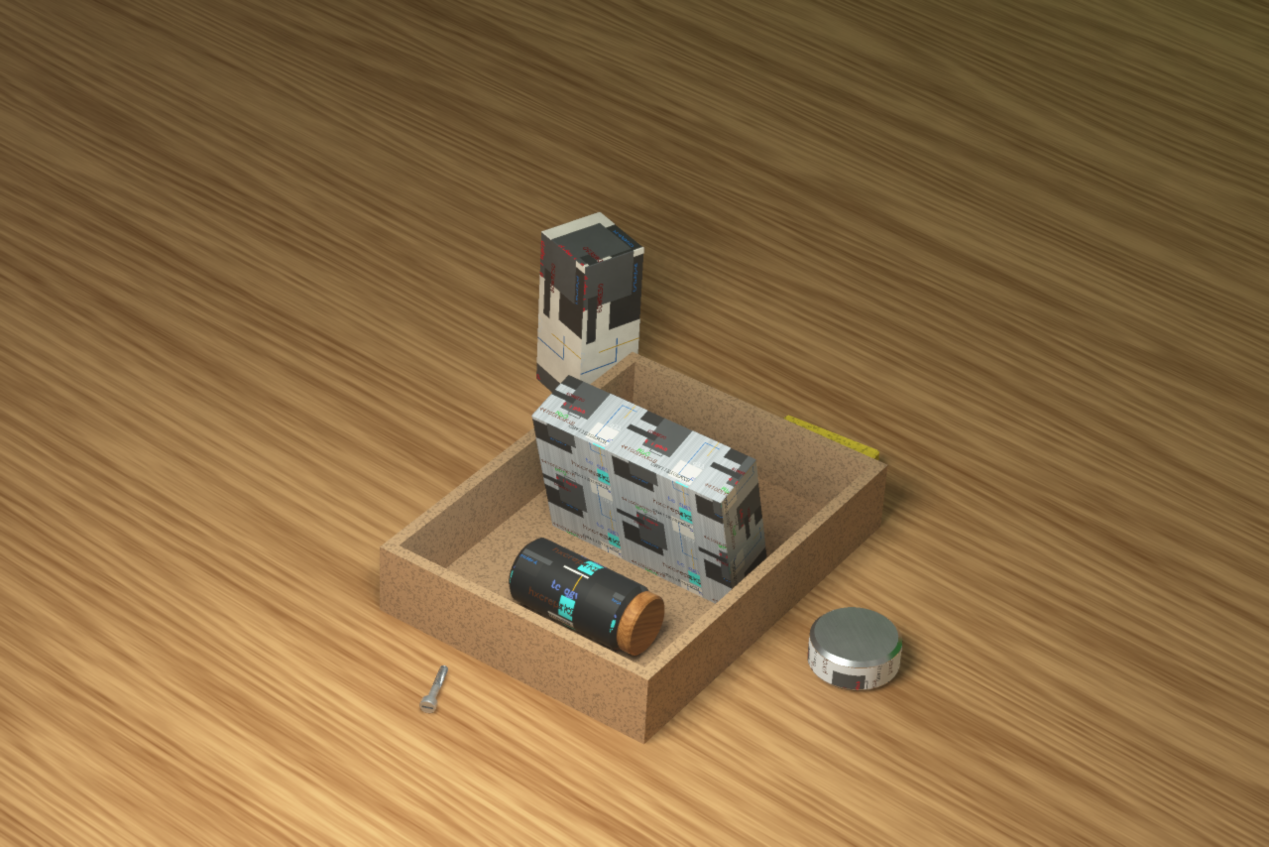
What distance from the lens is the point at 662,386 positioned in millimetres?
3178

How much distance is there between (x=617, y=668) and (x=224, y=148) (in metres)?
1.06

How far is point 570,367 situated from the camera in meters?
3.21

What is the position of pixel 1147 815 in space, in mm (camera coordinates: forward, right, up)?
(2795, 448, -342)

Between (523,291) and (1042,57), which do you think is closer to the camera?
(523,291)

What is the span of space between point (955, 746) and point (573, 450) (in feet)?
1.46

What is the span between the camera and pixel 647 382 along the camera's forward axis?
318.7cm

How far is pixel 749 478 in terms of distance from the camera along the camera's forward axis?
2904 mm

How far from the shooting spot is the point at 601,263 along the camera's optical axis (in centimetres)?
313.6

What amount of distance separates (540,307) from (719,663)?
1.610 feet

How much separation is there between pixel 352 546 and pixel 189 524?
0.523 ft

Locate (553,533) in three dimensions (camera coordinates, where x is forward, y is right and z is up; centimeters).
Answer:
(307.3, -7.8, -10.5)

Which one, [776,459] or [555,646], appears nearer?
[555,646]

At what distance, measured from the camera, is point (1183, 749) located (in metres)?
2.87

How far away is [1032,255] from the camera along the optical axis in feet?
11.53

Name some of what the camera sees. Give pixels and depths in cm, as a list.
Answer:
- can (855,649): 290.4 cm
- bolt (430,699): 285.2 cm

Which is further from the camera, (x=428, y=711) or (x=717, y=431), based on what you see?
(x=717, y=431)

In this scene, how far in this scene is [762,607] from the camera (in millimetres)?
2944
